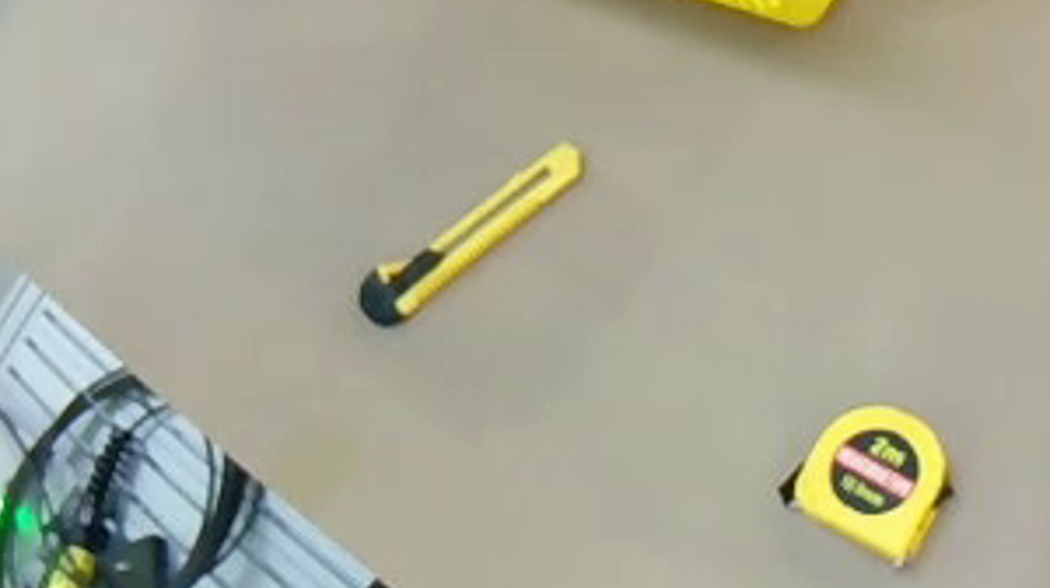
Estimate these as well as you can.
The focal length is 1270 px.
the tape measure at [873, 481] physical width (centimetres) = 6.0
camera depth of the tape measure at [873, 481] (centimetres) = 53.4
